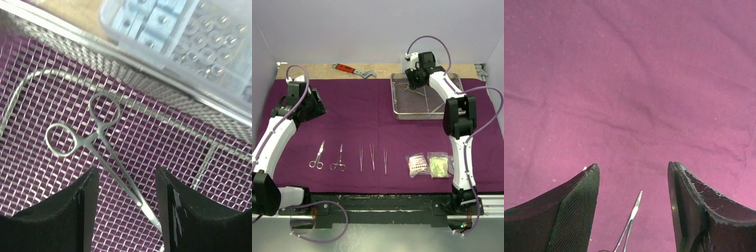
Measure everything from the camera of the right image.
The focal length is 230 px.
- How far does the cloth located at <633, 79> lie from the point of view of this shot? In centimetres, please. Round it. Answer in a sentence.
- The z-distance from the camera to the cloth located at <633, 79> is 30 centimetres.
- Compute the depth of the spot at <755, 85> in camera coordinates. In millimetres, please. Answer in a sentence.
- Along the camera's viewing axis, the spot at <755, 85> is 342 millimetres out.
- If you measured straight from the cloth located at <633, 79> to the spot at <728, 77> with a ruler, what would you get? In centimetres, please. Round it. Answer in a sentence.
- Measured point to point, the cloth located at <633, 79> and the spot at <728, 77> are 15 centimetres apart.
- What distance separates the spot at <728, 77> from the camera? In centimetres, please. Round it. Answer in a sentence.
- The spot at <728, 77> appears at a camera distance of 33 centimetres.
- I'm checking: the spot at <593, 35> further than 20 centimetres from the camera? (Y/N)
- Y.
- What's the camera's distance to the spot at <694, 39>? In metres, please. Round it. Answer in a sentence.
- The estimated depth of the spot at <694, 39> from the camera is 0.31 metres.
